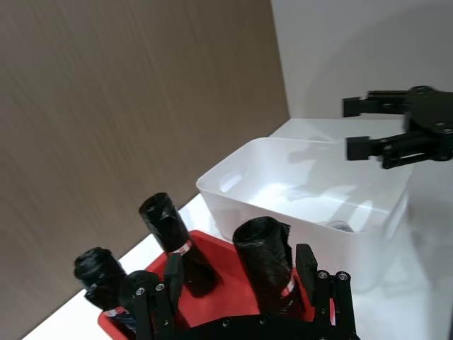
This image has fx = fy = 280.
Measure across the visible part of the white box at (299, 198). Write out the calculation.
Real size ≈ 30.0 cm
Edges: (212, 168), (395, 232)
Size in pixels = sqrt((395 - 212)^2 + (232 - 168)^2) = 194 px
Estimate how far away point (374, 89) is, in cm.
70.7
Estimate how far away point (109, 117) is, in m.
0.491
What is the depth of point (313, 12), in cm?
70.5
